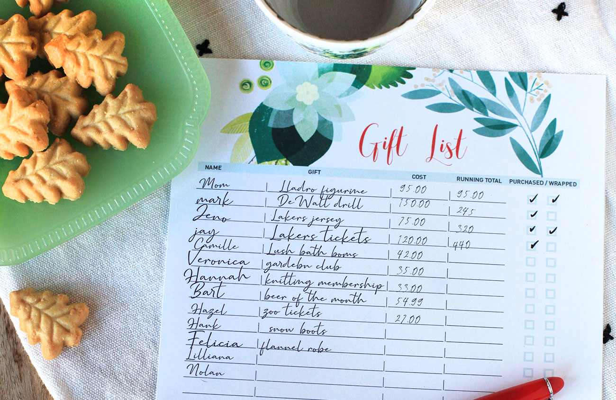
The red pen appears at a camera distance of 12 in.
